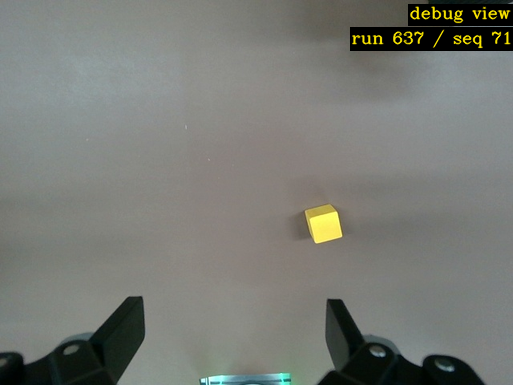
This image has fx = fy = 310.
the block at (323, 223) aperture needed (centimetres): 5.6
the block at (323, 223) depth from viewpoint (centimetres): 52.9
